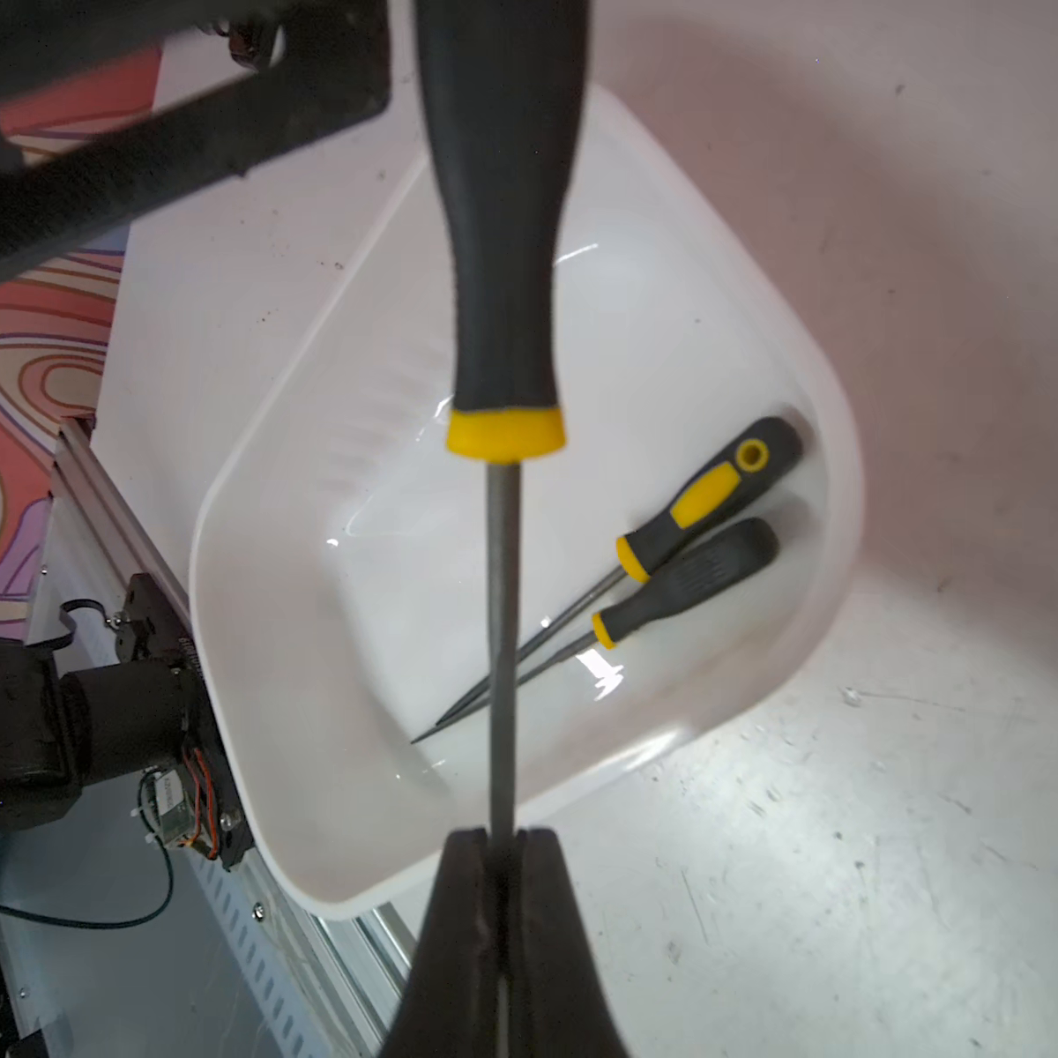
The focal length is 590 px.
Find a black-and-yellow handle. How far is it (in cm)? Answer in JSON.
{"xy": [763, 453], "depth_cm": 16.6}
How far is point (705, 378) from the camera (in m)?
0.188
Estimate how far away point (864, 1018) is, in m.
0.164
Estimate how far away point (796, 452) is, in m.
0.168
